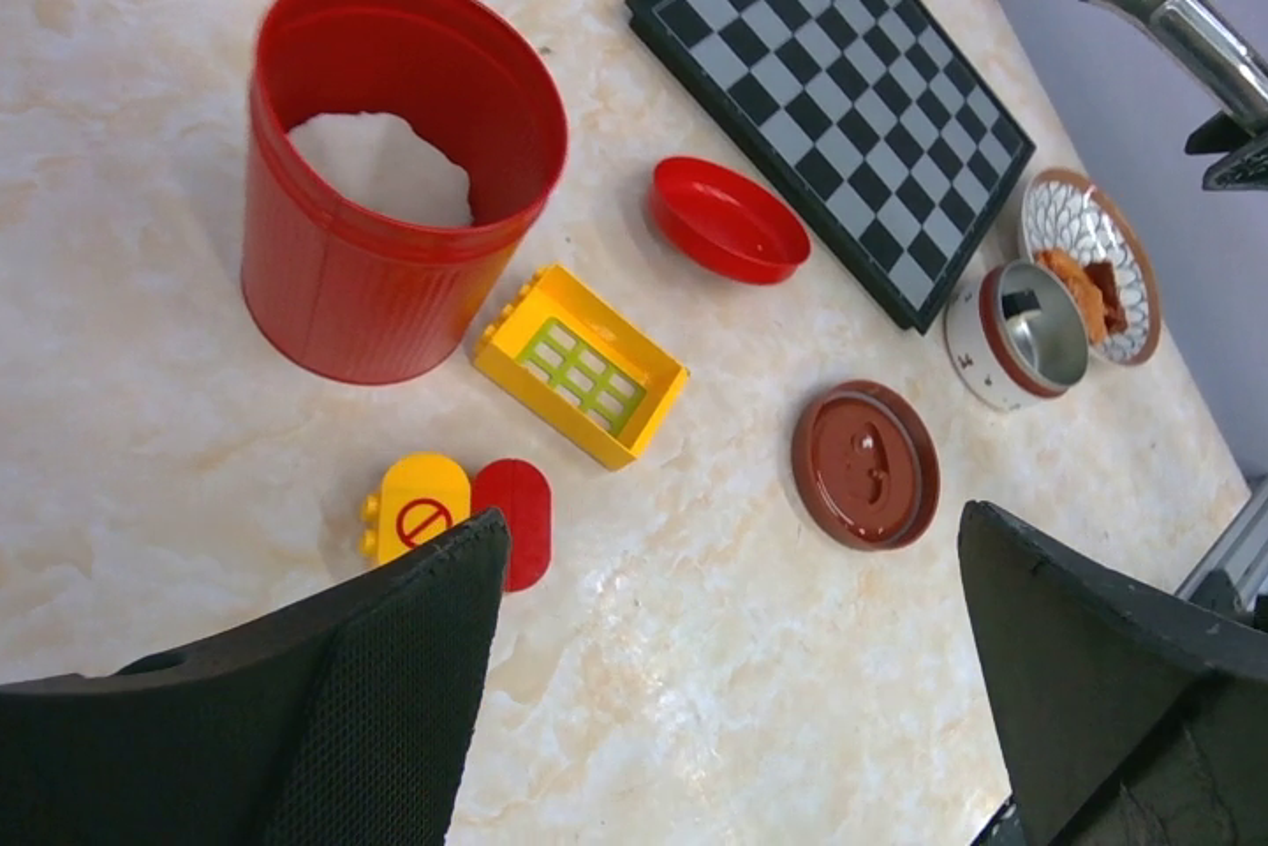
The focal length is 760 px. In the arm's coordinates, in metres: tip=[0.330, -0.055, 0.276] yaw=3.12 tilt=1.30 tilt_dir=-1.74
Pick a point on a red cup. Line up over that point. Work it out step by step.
Red cup: pixel (365, 282)
Spot straight below the gripper: (470, 646)
Offset right in the image ≈ -0.075 m
Offset up in the image ≈ 0.112 m
Image right, in the arm's axes = (cos(yaw), sin(yaw)) = (cos(3.12), sin(3.12)) = (-1.000, 0.022)
Image up, in the arm's axes = (-sin(yaw), cos(yaw)) = (-0.022, -1.000)
Move = offset right * image right + offset up * image up = -0.075 * (-1.000, 0.022) + 0.112 * (-0.022, -1.000) = (0.073, -0.114) m
Target = tip + move = (0.330, -0.055) + (0.073, -0.114) = (0.403, -0.169) m
Distance to move = sqrt(0.073^2 + (-0.114)^2) = 0.135 m
Lined up before the move (within 0.02 m)? 0.135 >= 0.02, so no
